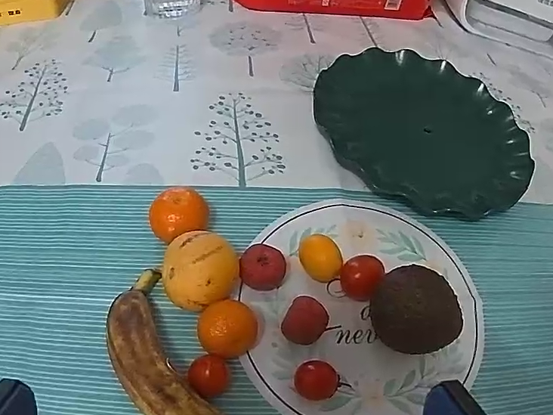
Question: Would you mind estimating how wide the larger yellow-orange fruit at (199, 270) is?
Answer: Looks like 2.1 in.

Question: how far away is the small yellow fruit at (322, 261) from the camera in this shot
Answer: Maybe 13.0 in.

